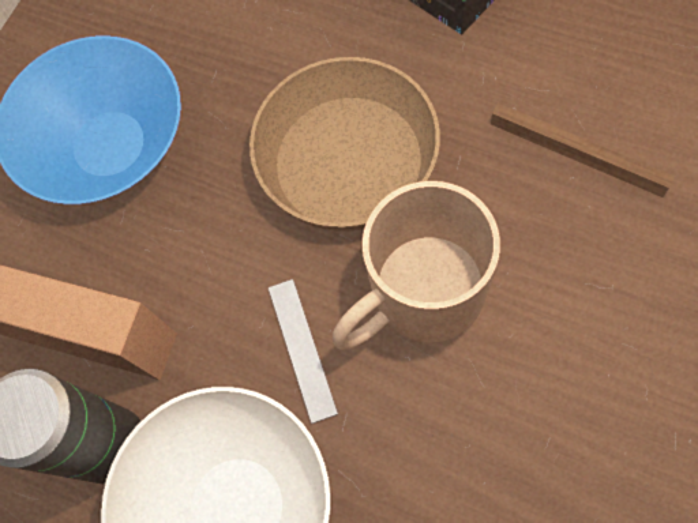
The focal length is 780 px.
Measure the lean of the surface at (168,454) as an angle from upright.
37°
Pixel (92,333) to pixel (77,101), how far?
9.0 in
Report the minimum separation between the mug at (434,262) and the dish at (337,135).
0.4 in
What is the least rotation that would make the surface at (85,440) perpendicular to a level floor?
0°
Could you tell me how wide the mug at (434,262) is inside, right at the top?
3.0 in
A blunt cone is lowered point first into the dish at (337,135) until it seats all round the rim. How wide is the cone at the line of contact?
5.3 in
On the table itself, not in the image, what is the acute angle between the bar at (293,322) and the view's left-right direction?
71°
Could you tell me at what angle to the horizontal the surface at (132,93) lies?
44°
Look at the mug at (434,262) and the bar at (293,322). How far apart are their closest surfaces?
1.2 in
